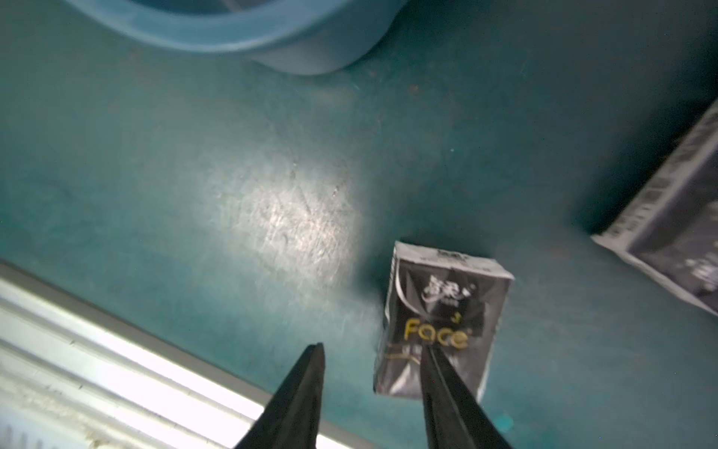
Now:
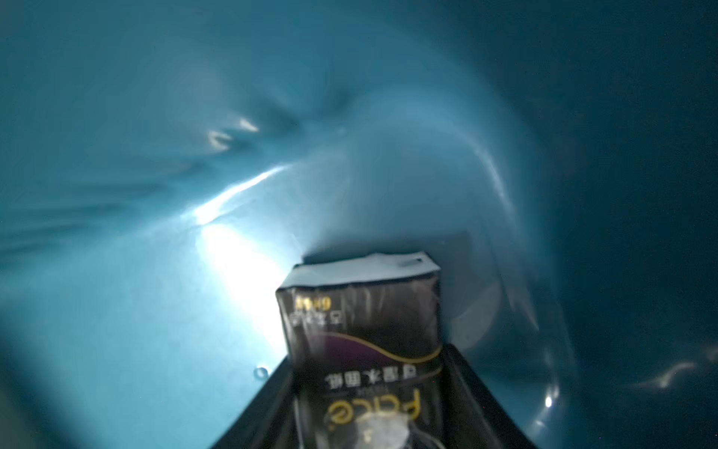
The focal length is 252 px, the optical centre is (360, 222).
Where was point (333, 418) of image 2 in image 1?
moved
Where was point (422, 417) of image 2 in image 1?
moved
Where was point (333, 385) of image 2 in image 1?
moved
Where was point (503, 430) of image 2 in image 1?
on the gripper
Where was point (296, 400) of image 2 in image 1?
on the gripper
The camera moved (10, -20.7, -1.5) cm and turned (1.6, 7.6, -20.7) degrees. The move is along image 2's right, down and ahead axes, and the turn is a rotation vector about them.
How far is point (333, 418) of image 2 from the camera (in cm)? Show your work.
In image 1: it moved, so can't triangulate
Depth ~ 7.0 cm
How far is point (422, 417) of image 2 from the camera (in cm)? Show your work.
In image 1: it moved, so can't triangulate
Depth ~ 7.1 cm
